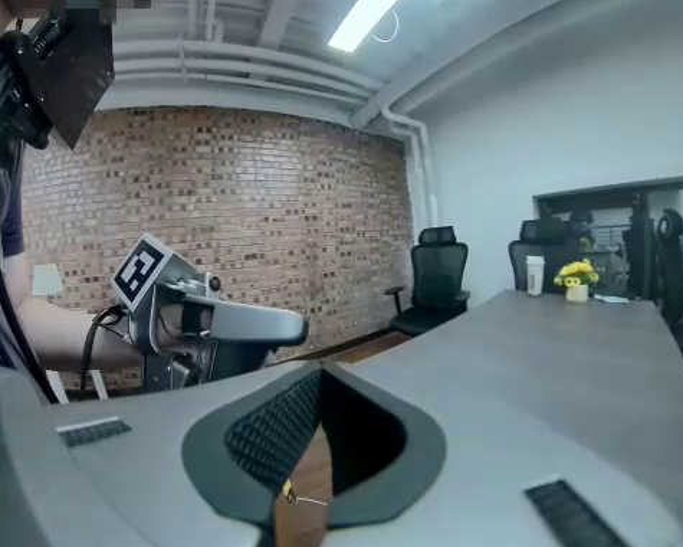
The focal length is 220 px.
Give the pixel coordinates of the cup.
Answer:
(534, 275)

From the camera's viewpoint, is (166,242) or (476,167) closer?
(166,242)

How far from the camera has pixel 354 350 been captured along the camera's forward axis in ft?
6.866

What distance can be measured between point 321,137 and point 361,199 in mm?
737

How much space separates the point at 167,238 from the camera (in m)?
1.259

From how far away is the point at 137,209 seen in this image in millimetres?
1114

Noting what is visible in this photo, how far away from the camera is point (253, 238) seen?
1601 mm

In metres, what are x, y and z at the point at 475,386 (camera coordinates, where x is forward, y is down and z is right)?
(0.408, 0.243, 0.285)

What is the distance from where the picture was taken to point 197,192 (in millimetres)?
1340

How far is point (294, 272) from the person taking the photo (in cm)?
180.4

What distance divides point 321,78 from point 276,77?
0.381 m

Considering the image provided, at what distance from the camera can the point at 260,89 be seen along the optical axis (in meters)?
1.449

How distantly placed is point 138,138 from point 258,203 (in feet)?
3.643

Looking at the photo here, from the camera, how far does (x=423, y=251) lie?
1881 millimetres

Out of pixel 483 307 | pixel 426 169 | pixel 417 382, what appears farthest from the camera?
pixel 426 169

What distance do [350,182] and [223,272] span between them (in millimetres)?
1448

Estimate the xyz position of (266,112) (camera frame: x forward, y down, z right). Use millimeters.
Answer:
(1539, -1417, -645)
